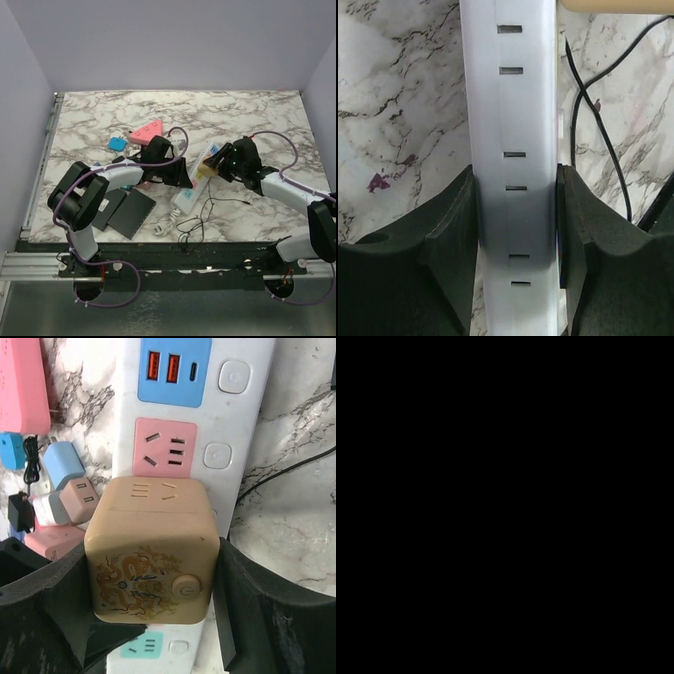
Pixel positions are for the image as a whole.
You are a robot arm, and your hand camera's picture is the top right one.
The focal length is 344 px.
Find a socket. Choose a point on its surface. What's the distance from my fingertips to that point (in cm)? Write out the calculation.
Where the fingertips would meet: pixel (521, 173), depth: about 14.9 cm
Socket: pixel (509, 47), depth: about 11.0 cm
Ahead = object depth - fingertip depth = 11.0 - 14.9 = -3.9 cm
Right of the fingertips: about -0.2 cm
Down from the fingertips: about -4.5 cm
Straight-line distance = sqrt(ahead^2 + right^2 + down^2) = sqrt((-3.9)^2 + (-0.2)^2 + (-4.5)^2) = 6.0 cm
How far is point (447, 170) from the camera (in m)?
0.178
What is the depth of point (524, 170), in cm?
12.2
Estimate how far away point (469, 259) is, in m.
0.112
